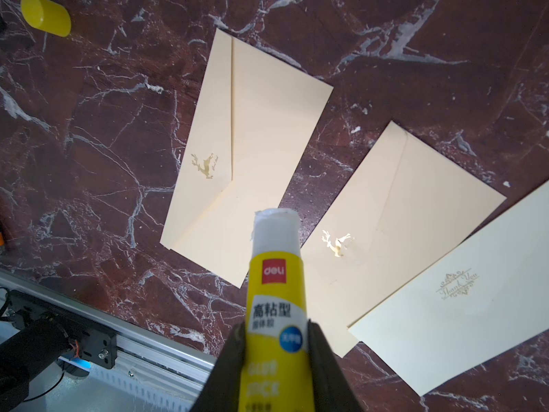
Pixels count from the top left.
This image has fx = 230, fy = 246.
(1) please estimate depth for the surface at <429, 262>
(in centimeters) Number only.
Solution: 21.6
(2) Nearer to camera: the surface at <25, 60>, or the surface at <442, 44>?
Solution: surface at <442, 44>
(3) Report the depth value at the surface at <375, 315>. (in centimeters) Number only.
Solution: 24.4
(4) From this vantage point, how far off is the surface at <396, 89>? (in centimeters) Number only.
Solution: 18.2
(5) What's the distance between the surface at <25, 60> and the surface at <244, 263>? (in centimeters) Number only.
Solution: 31.5
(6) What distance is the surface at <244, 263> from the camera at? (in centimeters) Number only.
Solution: 26.3
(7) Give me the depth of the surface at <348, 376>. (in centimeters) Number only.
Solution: 28.0
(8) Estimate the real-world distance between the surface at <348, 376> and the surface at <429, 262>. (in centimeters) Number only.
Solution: 16.5
